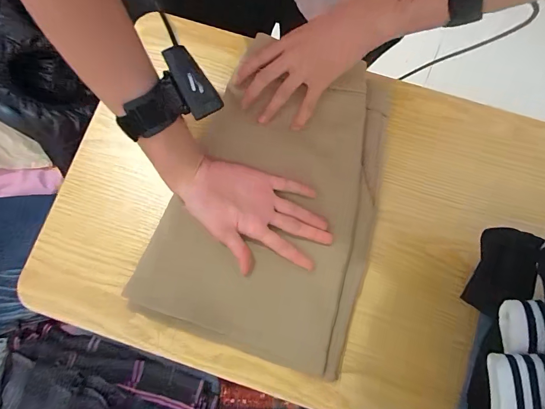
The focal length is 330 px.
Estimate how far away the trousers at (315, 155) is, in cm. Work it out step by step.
Endpoints: (361, 63), (247, 353)
Physical span ≈ 35.1 cm
Span in the image = √((361 - 247)² + (353 - 63)²) = 312 px
Depth = focal length × physical span / span in the image = 330 × 35.1 / 312 = 37.1 cm
